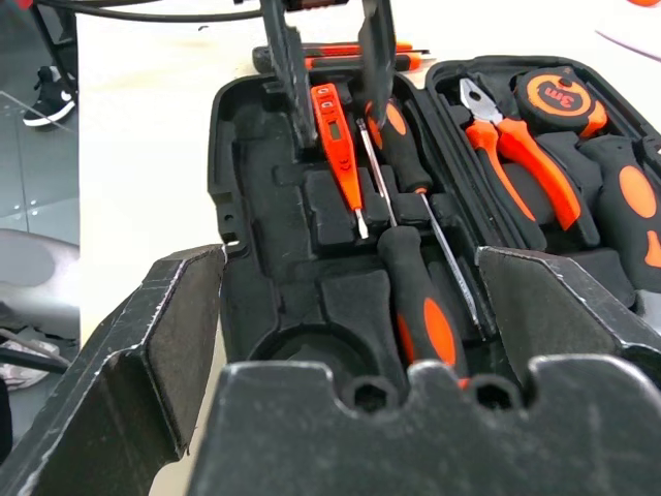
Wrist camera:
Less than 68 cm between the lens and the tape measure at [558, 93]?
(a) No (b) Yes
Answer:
(b) Yes
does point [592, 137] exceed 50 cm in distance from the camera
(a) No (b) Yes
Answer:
(a) No
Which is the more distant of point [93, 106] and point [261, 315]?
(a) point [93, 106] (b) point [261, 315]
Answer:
(a) point [93, 106]
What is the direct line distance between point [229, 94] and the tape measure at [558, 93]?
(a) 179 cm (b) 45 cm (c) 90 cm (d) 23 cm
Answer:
(d) 23 cm
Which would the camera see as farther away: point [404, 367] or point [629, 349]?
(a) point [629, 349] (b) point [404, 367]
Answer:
(b) point [404, 367]
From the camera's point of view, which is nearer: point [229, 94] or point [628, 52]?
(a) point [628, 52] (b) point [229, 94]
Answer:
(b) point [229, 94]
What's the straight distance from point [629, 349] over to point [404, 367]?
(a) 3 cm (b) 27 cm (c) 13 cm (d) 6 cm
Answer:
(c) 13 cm
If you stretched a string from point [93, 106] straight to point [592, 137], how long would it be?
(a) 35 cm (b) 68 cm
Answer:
(a) 35 cm
